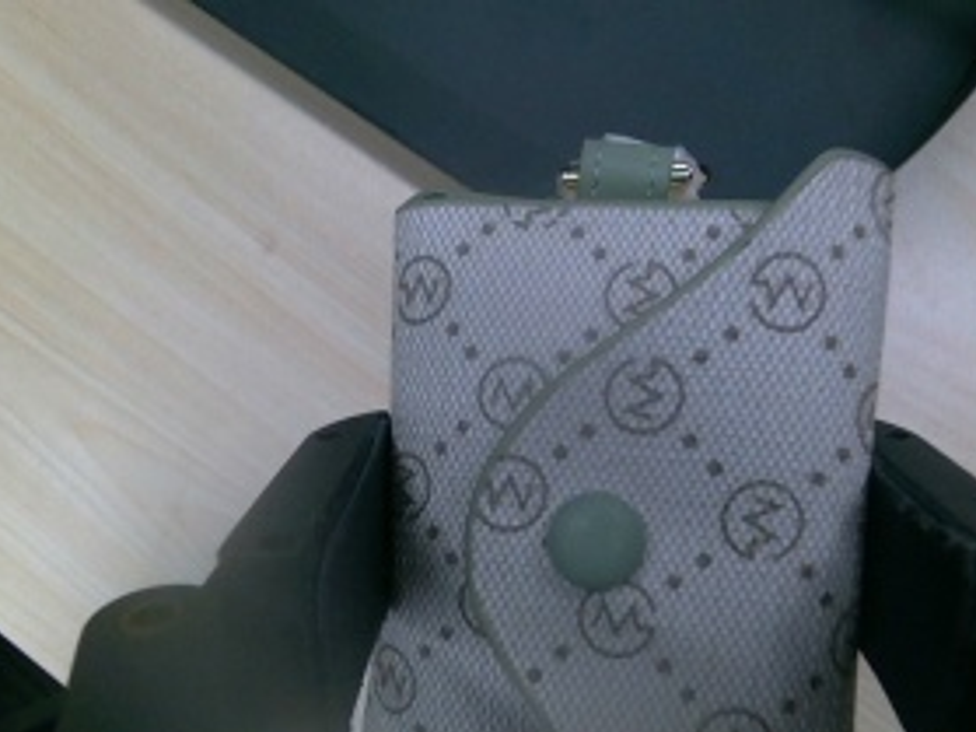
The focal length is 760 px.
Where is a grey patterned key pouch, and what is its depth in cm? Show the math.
Position in the image: (610, 677)
Edges: (399, 482), (860, 515)
Size in the image = √((860 - 399)² + (515 - 482)²) = 462 px
Real size ≈ 4.6 cm
Distance = focal length × real size / size in the image = 760 × 4.6 / 462 = 7.6 cm
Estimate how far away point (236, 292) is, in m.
0.214
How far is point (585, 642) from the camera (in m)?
0.072
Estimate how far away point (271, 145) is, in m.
0.208
